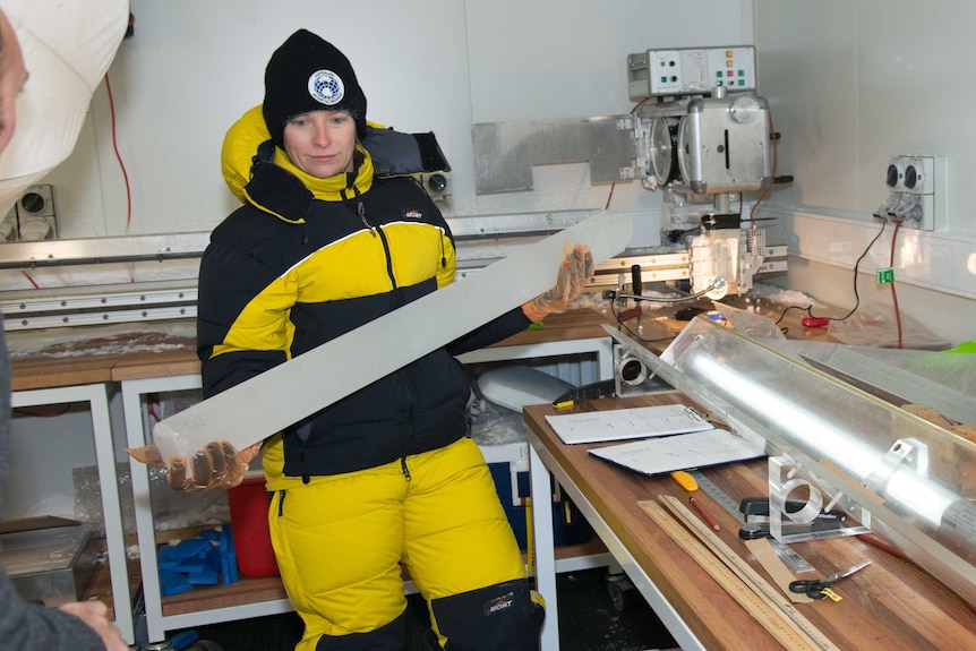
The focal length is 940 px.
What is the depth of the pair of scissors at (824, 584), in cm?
124.1
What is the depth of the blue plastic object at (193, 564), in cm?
285.2
